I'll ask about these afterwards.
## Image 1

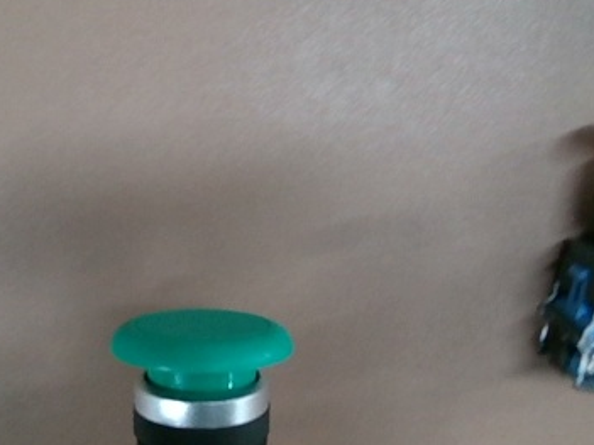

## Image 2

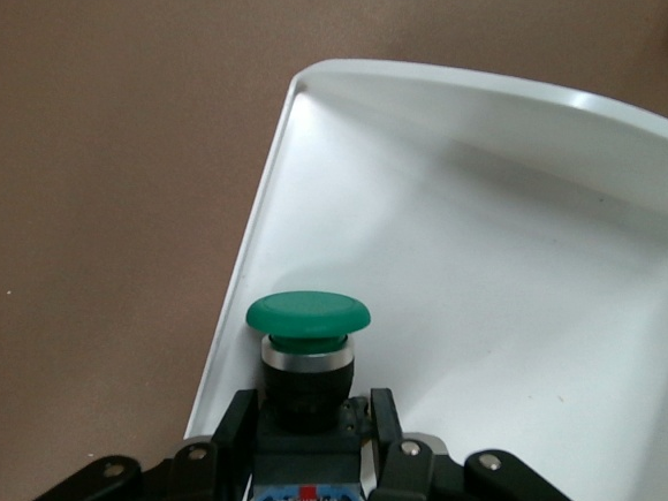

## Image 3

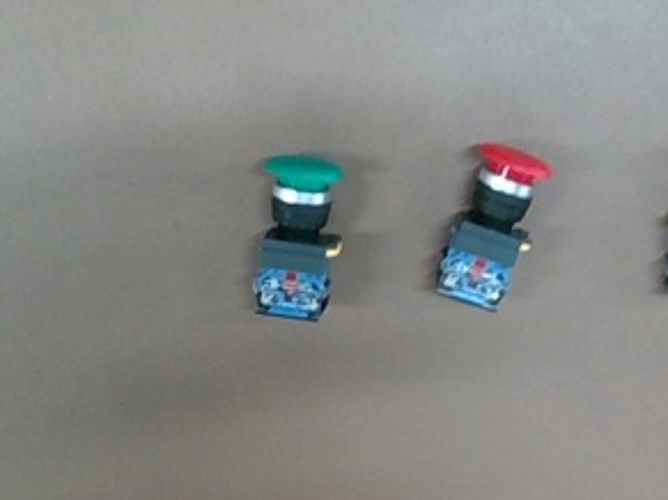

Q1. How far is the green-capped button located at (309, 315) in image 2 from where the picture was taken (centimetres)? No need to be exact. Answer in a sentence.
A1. The green-capped button located at (309, 315) in image 2 appears at a camera distance of 14 cm.

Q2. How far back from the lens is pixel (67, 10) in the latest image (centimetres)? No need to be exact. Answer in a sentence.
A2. The distance from the camera to pixel (67, 10) in the latest image is 46 cm.

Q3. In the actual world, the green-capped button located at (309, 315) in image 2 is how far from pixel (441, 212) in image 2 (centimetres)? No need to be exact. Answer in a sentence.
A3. The direct distance between the green-capped button located at (309, 315) in image 2 and pixel (441, 212) in image 2 works out to 7 cm.

